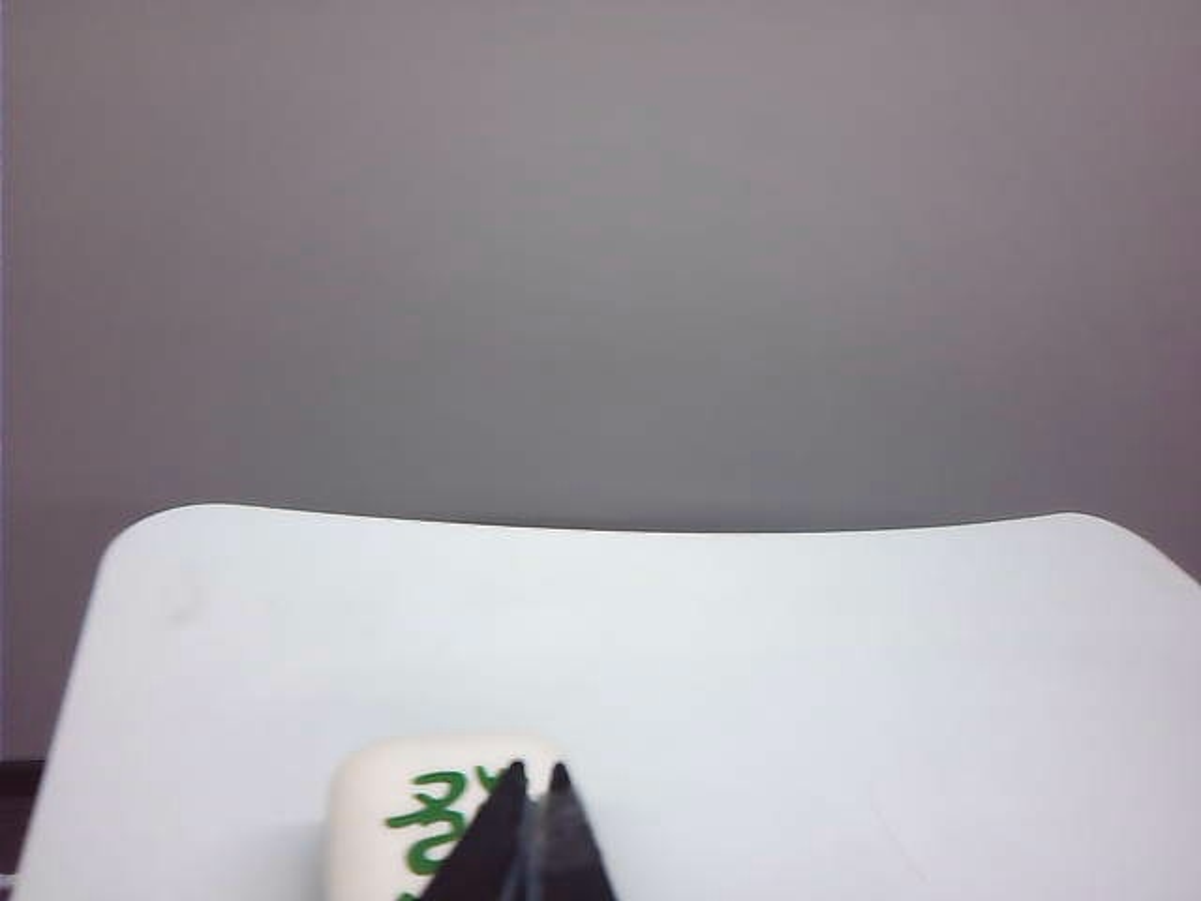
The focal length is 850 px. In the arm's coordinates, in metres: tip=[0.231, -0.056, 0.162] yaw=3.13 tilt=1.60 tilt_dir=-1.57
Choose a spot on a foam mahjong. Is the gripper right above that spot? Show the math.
Foam mahjong: at (421, 828)
Going straight down, the gripper lands: below the picture
Offset right in the picture ≈ -0.026 m
Offset up in the picture ≈ 0.117 m
Picture right, in the arm's axes = (cos(yaw), sin(yaw)) = (cos(3.13), sin(3.13)) = (-1.000, 0.012)
Picture up, in the arm's axes = (-sin(yaw), cos(yaw)) = (-0.012, -1.000)
Move = offset right · picture right + offset up · picture up = -0.026 · (-1.000, 0.012) + 0.117 · (-0.012, -1.000) = (0.025, -0.117) m
New position = tip + move = (0.231, -0.056) + (0.025, -0.117) = (0.256, -0.173) m
Distance to move = √(0.025² + (-0.117)²) = 0.120 m
Lined up (within 0.02 m)? 0.120 ≥ 0.02, so no
